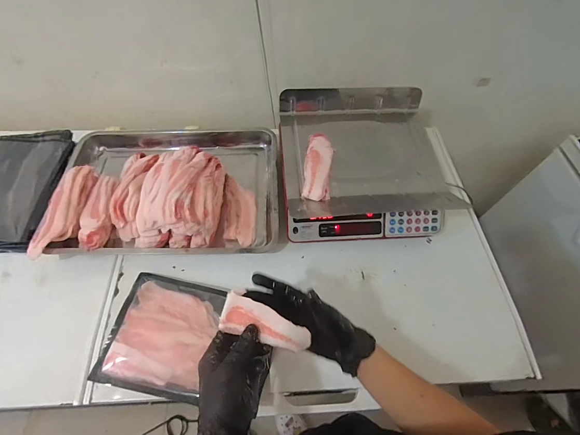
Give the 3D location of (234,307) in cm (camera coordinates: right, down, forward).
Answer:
(-7.6, 12.4, 40.7)

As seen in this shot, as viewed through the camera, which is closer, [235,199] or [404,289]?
[404,289]

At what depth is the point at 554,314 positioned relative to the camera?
104.0cm

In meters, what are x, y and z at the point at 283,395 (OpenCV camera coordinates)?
(-0.012, 0.318, 0.528)

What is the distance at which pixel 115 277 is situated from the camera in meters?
0.61

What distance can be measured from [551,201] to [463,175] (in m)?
0.38

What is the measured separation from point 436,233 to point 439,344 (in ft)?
0.79

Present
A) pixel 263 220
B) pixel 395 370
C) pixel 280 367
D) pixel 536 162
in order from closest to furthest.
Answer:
pixel 395 370, pixel 280 367, pixel 263 220, pixel 536 162

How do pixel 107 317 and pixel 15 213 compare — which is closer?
pixel 107 317

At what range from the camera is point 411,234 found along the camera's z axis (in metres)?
0.65

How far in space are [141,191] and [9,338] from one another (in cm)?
35.8

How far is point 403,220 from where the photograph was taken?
640 mm

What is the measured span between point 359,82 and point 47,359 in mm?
914

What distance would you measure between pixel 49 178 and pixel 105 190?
0.567ft

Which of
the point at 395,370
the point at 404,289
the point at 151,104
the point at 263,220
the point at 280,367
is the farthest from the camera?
the point at 151,104

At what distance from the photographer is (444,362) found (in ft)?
1.78

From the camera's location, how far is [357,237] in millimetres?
649

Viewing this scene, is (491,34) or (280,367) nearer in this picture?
(280,367)

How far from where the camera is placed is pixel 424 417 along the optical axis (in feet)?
1.29

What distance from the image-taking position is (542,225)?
97.5 centimetres

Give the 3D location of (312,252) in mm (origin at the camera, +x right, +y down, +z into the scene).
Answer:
(50, 76, 646)

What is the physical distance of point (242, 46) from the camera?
0.70 metres

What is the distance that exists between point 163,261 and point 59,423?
1.32 m
